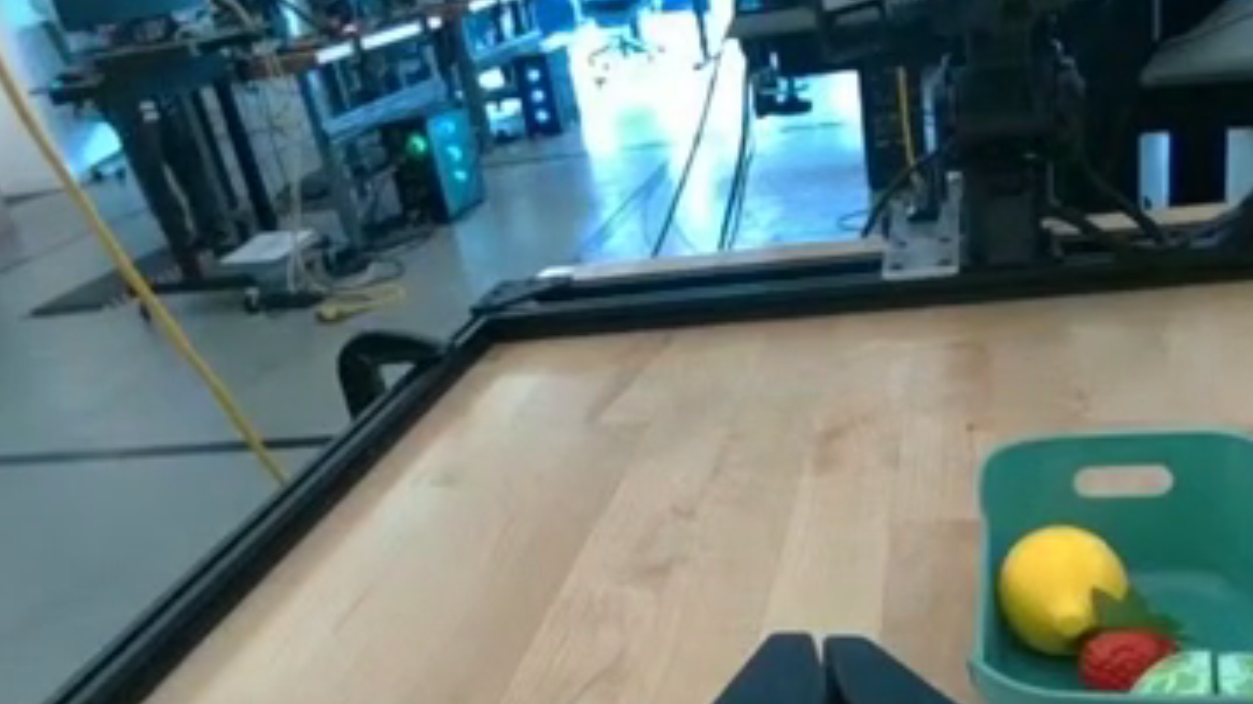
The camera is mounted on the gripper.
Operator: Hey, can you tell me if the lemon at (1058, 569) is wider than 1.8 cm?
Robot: Yes
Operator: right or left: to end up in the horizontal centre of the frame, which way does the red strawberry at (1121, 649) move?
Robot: Left
